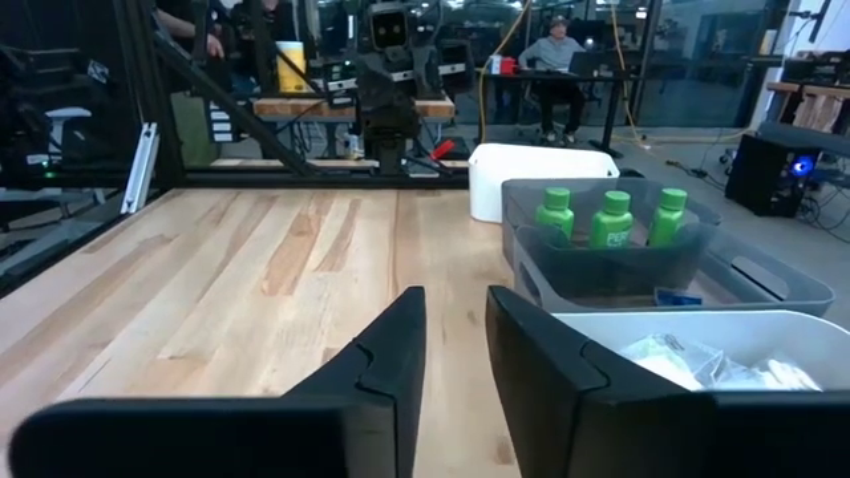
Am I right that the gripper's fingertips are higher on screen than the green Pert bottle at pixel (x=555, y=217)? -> No.
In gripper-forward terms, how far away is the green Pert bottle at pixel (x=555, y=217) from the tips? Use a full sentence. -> Counting only the direction the gripper points, the green Pert bottle at pixel (x=555, y=217) is ahead of the jaw tips by 30.0 cm.
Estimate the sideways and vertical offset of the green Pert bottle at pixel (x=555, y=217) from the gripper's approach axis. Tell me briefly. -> Move 11.6 cm right and 7.3 cm down.
